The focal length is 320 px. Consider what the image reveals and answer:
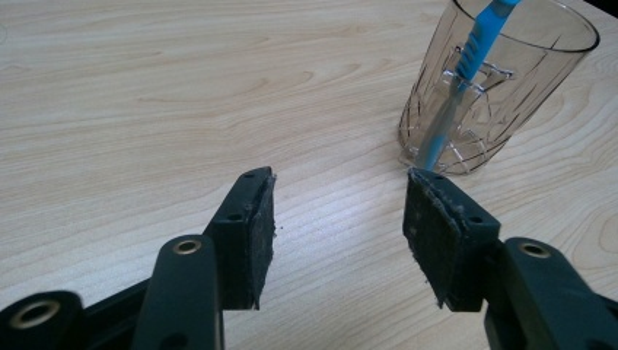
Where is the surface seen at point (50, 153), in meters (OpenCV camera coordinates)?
(-0.158, -0.013, 0.192)

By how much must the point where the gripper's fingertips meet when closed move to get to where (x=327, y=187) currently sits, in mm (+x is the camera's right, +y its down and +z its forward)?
(2, 0, 92)

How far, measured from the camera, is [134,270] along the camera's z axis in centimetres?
15.7

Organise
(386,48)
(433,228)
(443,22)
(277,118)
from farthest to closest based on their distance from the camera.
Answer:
1. (386,48)
2. (277,118)
3. (443,22)
4. (433,228)

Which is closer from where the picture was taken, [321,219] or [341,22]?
[321,219]

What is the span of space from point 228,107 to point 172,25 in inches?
4.97

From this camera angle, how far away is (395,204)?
0.204 meters

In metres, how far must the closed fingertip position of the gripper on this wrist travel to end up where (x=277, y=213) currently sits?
0.081

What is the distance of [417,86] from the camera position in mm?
211

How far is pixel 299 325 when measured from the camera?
0.498ft

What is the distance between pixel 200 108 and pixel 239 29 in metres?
0.118

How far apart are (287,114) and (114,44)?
0.164 m

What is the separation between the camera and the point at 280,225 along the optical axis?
0.603ft

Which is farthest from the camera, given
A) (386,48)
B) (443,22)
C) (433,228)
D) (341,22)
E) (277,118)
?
(341,22)

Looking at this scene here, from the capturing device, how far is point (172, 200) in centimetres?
18.4

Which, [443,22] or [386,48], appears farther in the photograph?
[386,48]

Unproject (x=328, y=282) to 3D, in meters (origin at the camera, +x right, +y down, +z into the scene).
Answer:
(0.010, 0.056, 0.167)

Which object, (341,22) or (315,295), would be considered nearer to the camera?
(315,295)

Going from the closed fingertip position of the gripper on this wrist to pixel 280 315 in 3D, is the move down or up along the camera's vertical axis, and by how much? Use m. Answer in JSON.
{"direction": "down", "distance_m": 0.061}

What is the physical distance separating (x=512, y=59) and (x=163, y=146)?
205 mm

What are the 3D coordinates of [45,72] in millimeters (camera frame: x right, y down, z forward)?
(-196, -77, 234)

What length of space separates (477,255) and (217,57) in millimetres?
264

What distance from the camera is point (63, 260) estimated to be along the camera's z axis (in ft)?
0.509

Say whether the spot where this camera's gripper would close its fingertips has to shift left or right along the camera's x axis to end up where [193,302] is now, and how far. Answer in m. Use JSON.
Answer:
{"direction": "left", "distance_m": 0.029}

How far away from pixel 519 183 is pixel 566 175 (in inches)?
1.81

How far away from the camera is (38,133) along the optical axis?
0.200 m

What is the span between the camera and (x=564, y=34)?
0.604 feet
